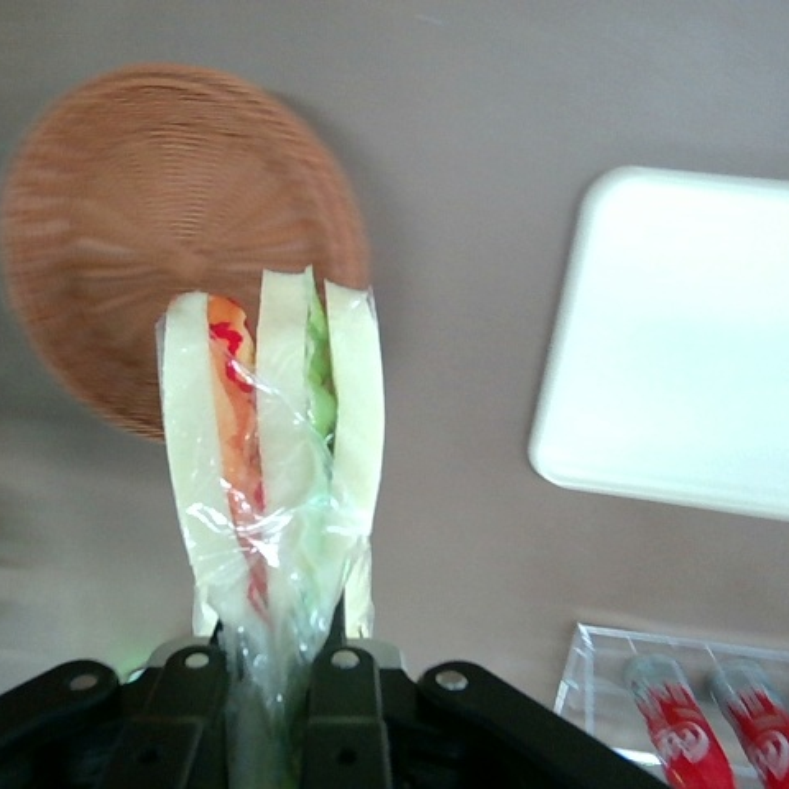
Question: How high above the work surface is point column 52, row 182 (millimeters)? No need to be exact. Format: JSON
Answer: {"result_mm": 28}

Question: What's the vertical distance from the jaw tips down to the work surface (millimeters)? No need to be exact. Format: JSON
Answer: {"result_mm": 401}

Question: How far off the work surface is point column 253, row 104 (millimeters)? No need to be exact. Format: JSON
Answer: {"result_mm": 55}

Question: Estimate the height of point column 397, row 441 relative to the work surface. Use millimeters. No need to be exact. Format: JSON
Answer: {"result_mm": 0}

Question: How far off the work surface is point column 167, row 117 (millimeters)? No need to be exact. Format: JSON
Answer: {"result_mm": 22}

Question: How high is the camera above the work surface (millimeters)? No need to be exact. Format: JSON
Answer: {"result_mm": 531}

